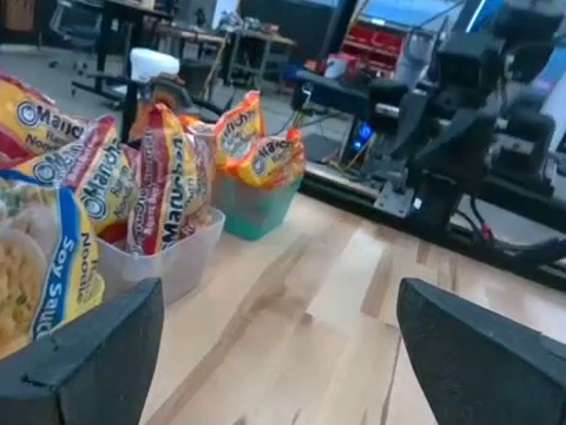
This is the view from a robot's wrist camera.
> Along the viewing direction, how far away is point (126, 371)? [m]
I'd estimate 0.079 m.
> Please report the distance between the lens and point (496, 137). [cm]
It's about 45.3 cm away.
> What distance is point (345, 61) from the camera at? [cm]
Point (345, 61) sits about 111.6 cm away.
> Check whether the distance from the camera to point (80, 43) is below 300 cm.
no
